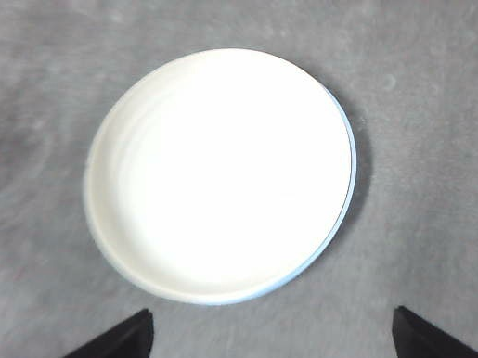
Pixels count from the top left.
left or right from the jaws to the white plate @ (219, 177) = left
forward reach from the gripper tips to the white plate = 23.1 cm
